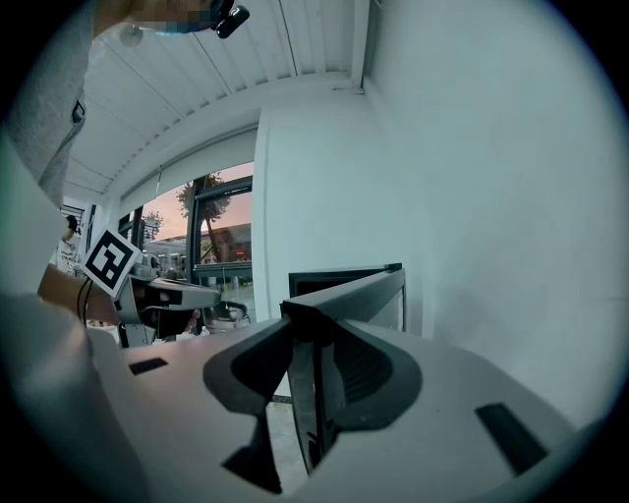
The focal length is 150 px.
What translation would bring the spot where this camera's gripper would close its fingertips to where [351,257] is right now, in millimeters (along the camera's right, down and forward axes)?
(223, 7, 756)

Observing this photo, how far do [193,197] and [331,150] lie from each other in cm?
150.6

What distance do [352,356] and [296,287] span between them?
17.43 inches

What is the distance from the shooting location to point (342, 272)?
48.3cm

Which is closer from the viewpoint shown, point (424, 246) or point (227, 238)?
point (424, 246)

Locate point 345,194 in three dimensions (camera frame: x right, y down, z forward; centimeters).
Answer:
(19.5, -34.4, 90.6)

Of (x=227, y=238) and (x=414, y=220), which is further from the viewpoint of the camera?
(x=227, y=238)

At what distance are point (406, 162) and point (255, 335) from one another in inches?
42.15

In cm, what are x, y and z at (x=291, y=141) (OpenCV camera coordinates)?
(-18.3, -82.2, 100.2)

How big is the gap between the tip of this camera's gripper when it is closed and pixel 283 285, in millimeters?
835

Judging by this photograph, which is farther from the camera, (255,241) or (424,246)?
(255,241)

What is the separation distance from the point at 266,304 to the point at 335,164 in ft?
3.392

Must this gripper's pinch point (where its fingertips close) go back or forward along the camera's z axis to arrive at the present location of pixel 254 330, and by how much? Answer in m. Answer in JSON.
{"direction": "back", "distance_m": 0.022}

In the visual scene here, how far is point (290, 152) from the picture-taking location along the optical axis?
0.992m

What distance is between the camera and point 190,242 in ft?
4.152

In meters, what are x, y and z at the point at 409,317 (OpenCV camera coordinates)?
(0.589, 0.439, 0.785)

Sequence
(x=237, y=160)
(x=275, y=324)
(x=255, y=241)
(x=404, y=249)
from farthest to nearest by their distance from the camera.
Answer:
(x=237, y=160)
(x=255, y=241)
(x=404, y=249)
(x=275, y=324)

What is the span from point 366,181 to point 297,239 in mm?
588

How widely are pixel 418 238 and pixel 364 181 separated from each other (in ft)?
1.608

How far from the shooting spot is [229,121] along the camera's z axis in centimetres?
116.5

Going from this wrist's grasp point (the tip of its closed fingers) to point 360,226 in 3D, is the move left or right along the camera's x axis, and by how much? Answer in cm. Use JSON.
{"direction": "right", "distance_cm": 28.2}

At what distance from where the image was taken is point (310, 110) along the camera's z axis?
1.022 metres

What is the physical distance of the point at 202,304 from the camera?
0.164 metres

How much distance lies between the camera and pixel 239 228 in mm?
1298

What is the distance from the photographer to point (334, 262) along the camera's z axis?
87.2cm

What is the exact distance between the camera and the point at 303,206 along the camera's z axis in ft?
3.063

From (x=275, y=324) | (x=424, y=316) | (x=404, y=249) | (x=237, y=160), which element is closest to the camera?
(x=275, y=324)
